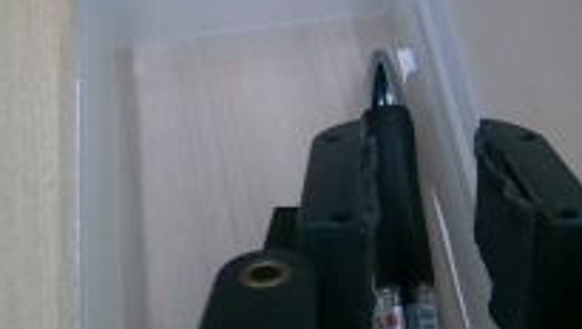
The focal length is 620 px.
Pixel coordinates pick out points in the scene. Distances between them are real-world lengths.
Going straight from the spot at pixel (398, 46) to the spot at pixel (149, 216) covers 7 cm.
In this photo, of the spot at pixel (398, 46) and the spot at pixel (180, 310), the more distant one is the spot at pixel (398, 46).
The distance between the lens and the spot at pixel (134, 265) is 13 cm.
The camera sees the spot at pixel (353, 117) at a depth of 14 cm.
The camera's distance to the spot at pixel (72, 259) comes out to 13 cm.
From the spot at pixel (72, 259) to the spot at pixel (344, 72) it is 7 cm.
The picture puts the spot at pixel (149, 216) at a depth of 14 cm.
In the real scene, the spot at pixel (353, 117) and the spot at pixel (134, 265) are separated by 6 cm, point to point.
